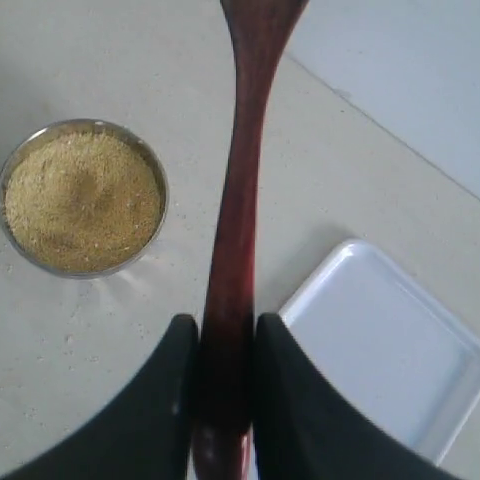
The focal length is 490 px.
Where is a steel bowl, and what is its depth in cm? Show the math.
Pixel: (78, 125)
Endpoints: (33, 263), (131, 132)
Size in the image = √((131 − 33)² + (263 − 132)²) = 164 px
Actual size ≈ 13.8 cm
Distance from the camera = focal length × actual size / size in the image = 490 × 13.8 / 164 = 41.2 cm
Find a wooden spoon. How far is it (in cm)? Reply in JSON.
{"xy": [232, 317], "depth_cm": 10.4}
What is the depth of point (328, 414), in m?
0.077
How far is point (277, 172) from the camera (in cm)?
52.7
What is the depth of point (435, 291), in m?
0.520
